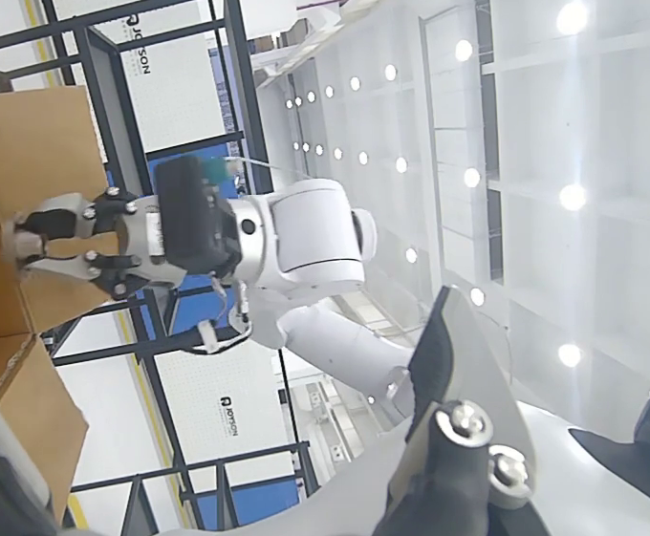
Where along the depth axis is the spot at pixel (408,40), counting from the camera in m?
6.57
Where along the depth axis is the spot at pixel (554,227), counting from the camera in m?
5.69
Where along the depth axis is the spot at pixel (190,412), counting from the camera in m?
3.44
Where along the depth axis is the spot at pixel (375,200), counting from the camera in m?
7.51
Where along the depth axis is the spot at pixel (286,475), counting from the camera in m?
3.76
